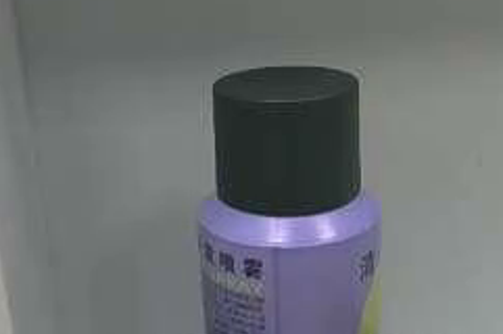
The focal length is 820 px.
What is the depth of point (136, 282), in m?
0.262
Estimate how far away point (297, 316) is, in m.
0.180
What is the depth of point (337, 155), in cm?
17.8
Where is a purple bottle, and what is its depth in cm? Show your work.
Pixel: (286, 220)
Edges: (201, 252), (378, 252)
Apparent size = 378 - 201 = 177 px
Real size ≈ 4.0 cm
Distance from the camera = focal length · real size / apparent size = 820 · 4.0 / 177 = 18.5 cm
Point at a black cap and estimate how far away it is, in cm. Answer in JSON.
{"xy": [286, 120], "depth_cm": 17.2}
